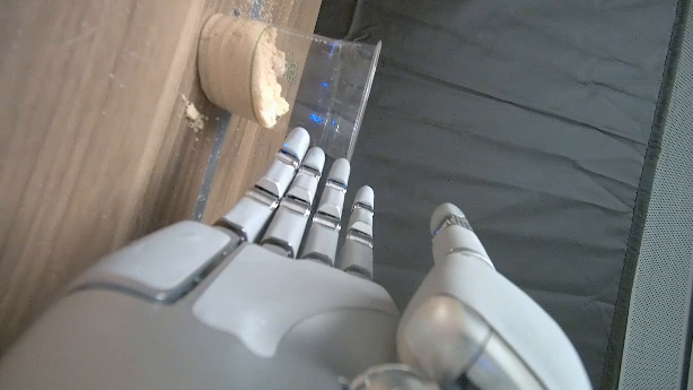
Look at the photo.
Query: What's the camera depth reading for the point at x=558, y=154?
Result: Approximately 58 cm
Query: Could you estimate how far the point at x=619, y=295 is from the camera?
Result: Approximately 58 cm
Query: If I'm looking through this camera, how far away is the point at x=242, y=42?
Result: Approximately 18 cm
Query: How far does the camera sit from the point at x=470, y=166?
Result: Approximately 56 cm
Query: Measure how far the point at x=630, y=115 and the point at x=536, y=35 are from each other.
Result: Approximately 29 cm
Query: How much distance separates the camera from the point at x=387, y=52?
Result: Approximately 55 cm
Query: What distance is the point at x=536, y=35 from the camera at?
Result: Approximately 59 cm
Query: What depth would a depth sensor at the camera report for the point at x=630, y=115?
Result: Approximately 61 cm
